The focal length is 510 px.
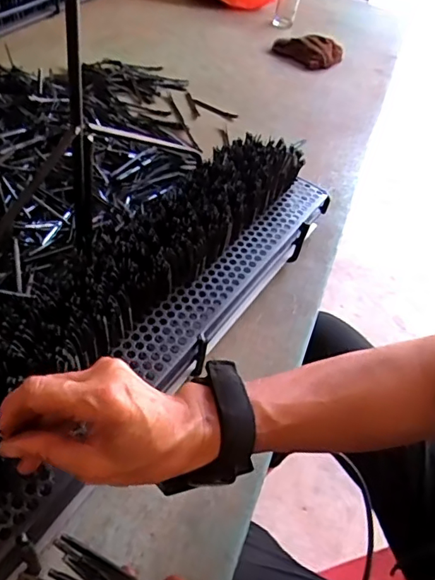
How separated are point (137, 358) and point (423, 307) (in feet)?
3.371

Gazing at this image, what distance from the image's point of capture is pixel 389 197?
1.601 meters

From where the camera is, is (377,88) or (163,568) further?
(377,88)

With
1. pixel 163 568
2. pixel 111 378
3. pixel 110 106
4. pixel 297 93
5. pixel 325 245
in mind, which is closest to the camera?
pixel 111 378

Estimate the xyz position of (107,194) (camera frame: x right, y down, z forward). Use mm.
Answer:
(-144, -125, 646)

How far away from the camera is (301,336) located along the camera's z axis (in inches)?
22.72

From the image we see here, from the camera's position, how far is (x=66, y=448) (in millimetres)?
295

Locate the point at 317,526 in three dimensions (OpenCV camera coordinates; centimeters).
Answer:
(18.8, 44.6, 101.8)

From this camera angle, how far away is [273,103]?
89.7 cm

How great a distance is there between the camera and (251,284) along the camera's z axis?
544 millimetres

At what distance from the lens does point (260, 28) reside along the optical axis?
1100 millimetres

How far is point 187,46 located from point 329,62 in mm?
290

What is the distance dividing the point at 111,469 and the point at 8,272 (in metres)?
0.308

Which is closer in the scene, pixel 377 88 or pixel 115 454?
pixel 115 454

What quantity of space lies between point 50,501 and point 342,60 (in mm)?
1020

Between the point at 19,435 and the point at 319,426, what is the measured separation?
19.2 cm

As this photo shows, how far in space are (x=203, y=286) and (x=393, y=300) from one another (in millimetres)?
1030

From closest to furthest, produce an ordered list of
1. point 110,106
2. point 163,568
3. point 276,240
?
point 163,568 < point 276,240 < point 110,106

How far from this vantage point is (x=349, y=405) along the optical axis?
1.159 ft

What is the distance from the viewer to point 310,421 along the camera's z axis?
349 mm

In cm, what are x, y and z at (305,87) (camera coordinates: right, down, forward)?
(17.0, -39.5, 97.1)

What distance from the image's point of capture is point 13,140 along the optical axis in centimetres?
60.2

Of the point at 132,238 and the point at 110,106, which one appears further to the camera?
the point at 110,106
